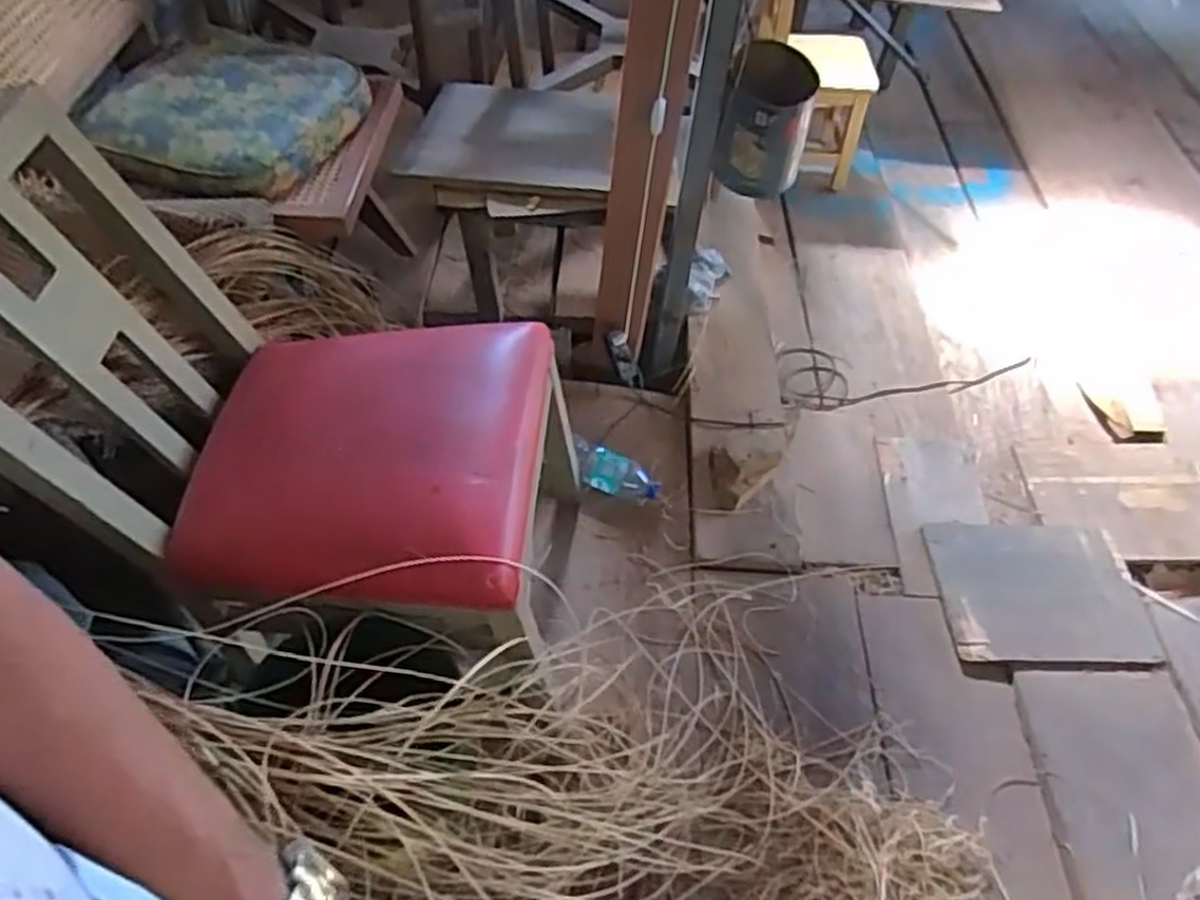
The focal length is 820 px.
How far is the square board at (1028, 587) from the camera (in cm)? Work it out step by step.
Edge pixels: (923, 527), (1162, 663)
Physical size ≈ 50.8 cm
Size in pixels = √((1162 − 923)² + (663 − 527)²) = 275 px
Depth = focal length × physical size ÷ size in pixels = 820 × 50.8 ÷ 275 = 151.5 cm
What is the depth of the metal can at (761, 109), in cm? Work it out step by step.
Edge pixels: (784, 42), (745, 197)
Physical size ≈ 28.1 cm
Size in pixels = √((784 − 745)² + (197 − 42)²) = 160 px
Depth = focal length × physical size ÷ size in pixels = 820 × 28.1 ÷ 160 = 144.0 cm
